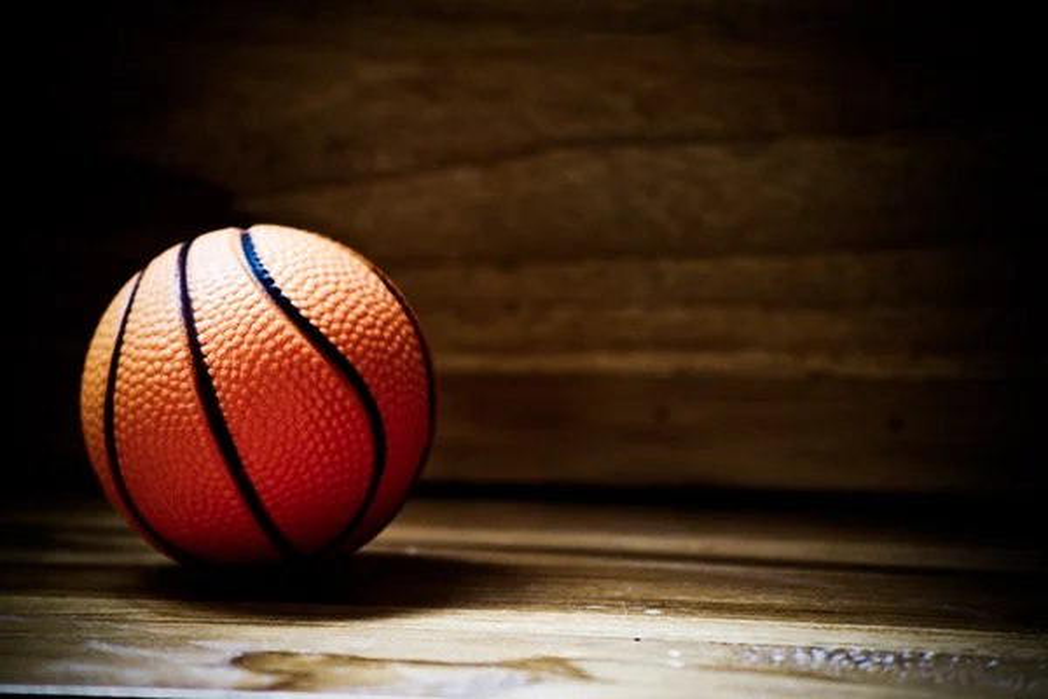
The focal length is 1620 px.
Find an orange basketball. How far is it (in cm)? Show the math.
Location: (259, 397)
Edge pixels: (84, 422), (430, 373)
Span in pixels = √((430 - 84)² + (422 - 373)²) = 349 px
Physical span ≈ 6.9 cm
Depth = focal length × physical span / span in pixels = 1620 × 6.9 / 349 = 32.0 cm
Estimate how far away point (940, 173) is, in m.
0.440
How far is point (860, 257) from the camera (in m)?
0.445
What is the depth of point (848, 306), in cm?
44.7
